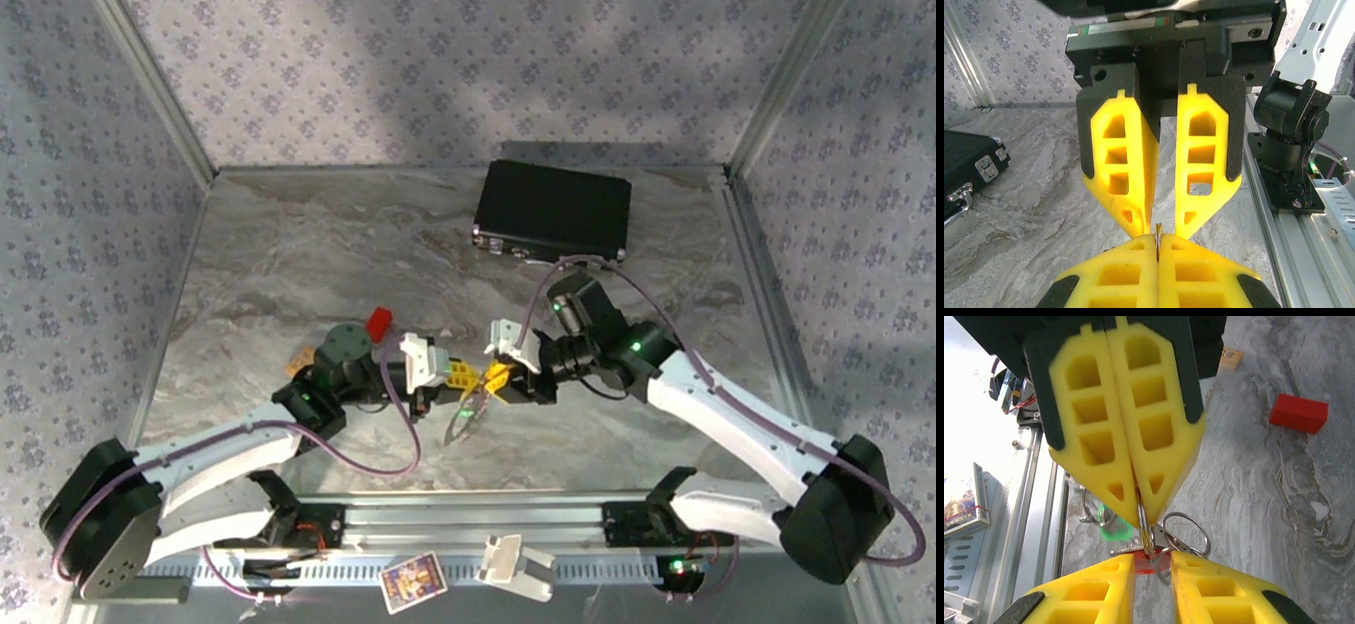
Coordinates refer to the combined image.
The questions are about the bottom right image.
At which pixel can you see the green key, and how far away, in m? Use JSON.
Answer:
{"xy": [1112, 529], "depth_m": 0.285}

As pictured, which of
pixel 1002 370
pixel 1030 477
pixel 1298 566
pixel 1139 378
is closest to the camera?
pixel 1139 378

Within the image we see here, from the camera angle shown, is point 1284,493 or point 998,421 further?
point 998,421

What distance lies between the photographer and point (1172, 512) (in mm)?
288

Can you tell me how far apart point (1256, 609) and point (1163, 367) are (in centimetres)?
6.9

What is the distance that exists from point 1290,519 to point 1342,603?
86 millimetres

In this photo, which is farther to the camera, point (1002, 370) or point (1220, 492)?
point (1002, 370)

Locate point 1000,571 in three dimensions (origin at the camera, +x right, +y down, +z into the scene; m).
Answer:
(-0.165, 0.111, 0.274)

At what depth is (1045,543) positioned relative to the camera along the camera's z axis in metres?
0.28

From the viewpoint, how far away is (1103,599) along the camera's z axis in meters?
0.07

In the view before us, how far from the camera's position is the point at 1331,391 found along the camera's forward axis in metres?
0.36

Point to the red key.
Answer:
(1144, 563)

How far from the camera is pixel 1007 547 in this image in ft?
0.94

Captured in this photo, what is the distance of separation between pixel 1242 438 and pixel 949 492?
14.69 inches

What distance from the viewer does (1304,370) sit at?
15.03 inches

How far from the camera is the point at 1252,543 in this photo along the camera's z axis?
0.882 ft

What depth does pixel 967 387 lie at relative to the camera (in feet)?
1.38

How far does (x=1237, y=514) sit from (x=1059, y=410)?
0.829ft

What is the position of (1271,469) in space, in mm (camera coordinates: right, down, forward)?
(149, -2, 308)
